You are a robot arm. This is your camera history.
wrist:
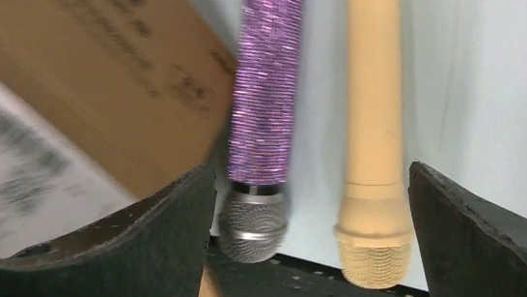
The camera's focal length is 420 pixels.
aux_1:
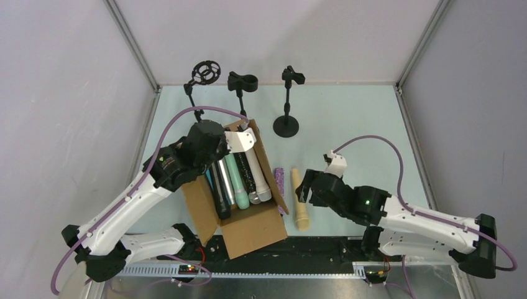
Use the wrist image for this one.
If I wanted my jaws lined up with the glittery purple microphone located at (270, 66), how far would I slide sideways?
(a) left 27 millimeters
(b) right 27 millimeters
a
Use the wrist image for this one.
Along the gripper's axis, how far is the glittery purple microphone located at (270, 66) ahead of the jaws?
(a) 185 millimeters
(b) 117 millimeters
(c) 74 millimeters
b
